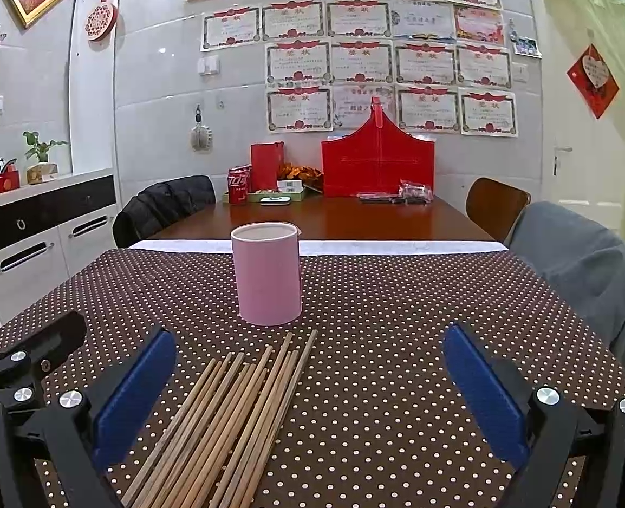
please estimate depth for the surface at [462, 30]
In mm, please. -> 1102
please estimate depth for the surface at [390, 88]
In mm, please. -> 1237
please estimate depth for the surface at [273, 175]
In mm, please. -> 1275
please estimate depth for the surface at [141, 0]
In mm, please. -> 1172
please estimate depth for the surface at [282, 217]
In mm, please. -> 918
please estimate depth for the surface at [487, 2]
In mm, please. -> 1029
